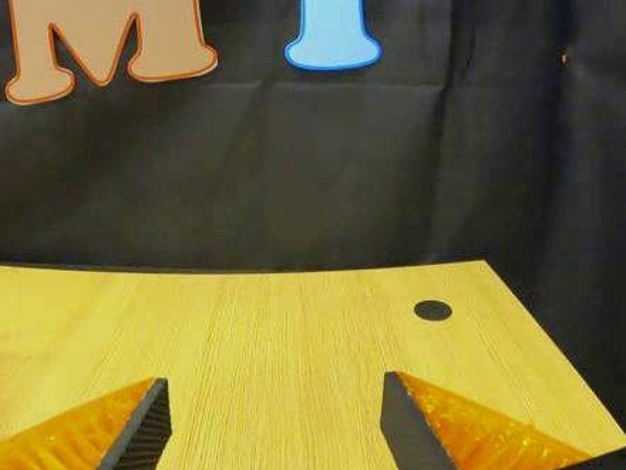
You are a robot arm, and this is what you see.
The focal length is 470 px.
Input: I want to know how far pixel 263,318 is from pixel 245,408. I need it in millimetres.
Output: 194
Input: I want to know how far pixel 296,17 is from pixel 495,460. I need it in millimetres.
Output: 679
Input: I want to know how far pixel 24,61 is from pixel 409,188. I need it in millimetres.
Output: 671
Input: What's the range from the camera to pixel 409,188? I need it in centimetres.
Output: 76.3
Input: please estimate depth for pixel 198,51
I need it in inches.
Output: 24.8
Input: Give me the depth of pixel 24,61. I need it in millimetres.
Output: 593
